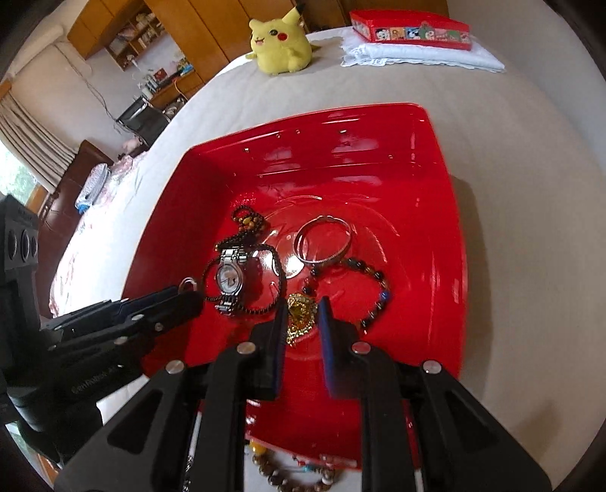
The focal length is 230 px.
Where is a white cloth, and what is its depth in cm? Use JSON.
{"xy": [360, 52], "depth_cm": 32.1}
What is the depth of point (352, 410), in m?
0.127
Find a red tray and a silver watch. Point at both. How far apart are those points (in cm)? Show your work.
Red tray: at (369, 166), depth ≈ 20.5 cm
Silver watch: at (230, 274), depth ≈ 18.8 cm
Difference across the image ≈ 15.9 cm
Depth difference = 20.5 − 18.8 = 1.7 cm
Total distance = √(difference across the image² + depth difference²) = √(15.9² + 1.7²) = 16.0 cm
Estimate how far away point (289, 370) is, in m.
0.155
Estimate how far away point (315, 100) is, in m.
0.305
